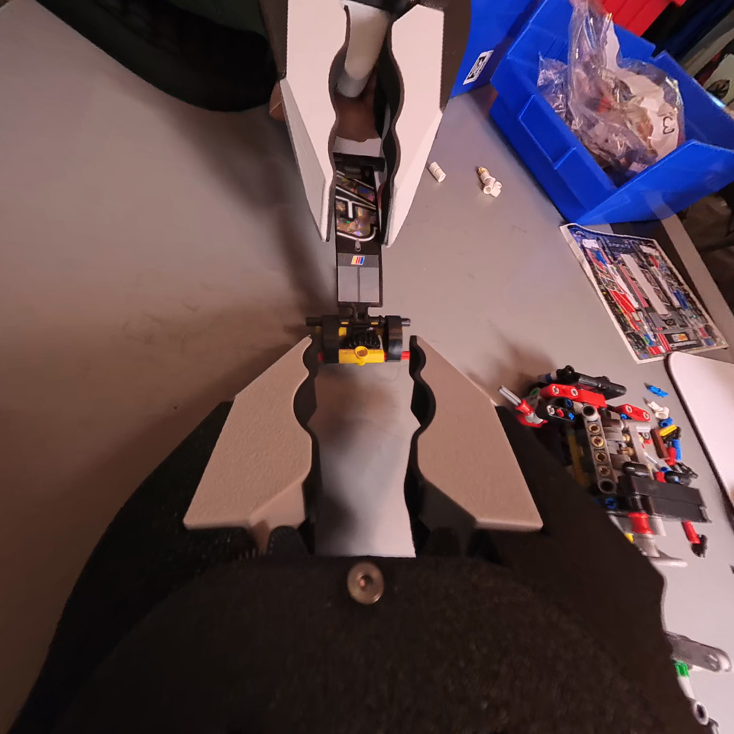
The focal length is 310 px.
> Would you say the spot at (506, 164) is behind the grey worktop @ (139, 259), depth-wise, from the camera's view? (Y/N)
Y
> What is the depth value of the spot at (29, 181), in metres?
0.153 meters
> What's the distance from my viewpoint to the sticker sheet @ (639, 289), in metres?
0.340 meters
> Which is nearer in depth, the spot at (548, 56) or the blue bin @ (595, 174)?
the blue bin @ (595, 174)
